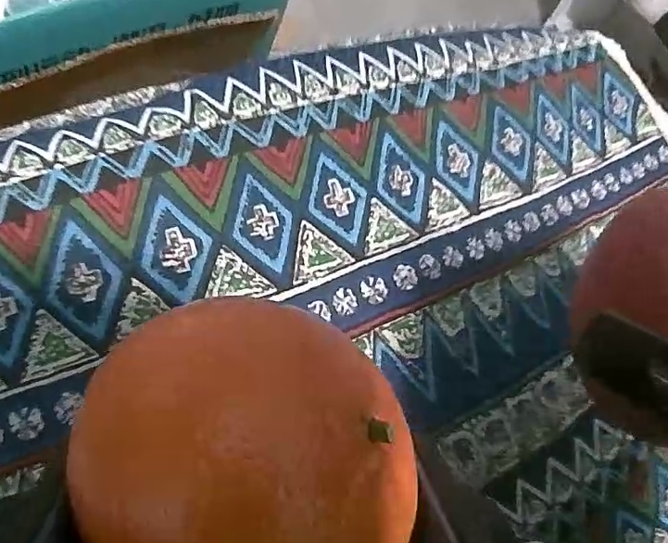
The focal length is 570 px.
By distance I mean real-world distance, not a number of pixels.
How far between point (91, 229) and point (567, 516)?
234 mm

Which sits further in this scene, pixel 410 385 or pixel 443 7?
pixel 443 7

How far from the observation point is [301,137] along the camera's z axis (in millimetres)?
238

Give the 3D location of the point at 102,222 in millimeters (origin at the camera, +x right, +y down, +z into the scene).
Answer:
(-83, -18, 193)

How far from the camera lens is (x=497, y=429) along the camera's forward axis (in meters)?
0.233

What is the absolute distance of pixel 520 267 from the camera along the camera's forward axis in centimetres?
27.0

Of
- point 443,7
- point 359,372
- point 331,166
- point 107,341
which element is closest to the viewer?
point 359,372

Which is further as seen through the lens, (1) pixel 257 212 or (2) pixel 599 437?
(2) pixel 599 437

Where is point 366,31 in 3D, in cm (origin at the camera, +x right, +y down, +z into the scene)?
(6.5, -40.1, 90.0)

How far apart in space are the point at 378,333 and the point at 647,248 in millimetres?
121

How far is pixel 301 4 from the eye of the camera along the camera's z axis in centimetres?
88.5

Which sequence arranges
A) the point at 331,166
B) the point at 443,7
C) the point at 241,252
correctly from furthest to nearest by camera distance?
the point at 443,7 > the point at 331,166 > the point at 241,252

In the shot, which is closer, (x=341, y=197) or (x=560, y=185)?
(x=341, y=197)

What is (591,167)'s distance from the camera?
12.08 inches

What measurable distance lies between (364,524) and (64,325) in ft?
0.473

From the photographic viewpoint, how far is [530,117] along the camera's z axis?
11.58 inches

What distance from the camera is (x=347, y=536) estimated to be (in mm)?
80

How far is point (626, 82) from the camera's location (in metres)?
0.328

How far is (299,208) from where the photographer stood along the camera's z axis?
0.234m

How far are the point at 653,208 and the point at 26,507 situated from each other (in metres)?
0.163

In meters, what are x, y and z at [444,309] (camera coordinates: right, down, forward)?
(0.049, 0.016, 0.247)

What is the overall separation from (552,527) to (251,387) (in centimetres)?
20.1

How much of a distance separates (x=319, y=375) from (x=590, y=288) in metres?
0.093
